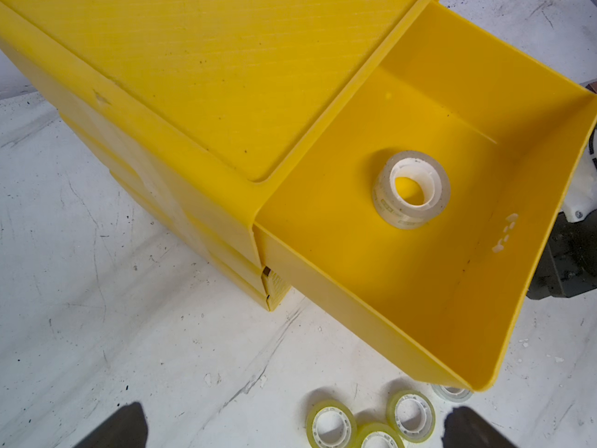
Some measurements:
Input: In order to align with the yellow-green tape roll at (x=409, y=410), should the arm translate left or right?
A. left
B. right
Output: B.
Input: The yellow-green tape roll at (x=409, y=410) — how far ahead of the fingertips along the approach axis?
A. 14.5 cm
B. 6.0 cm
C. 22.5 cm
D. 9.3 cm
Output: A.
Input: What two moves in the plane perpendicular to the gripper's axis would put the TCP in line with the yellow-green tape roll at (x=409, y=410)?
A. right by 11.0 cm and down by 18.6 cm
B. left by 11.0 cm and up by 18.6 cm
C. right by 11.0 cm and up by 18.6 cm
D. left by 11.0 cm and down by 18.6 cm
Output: A.
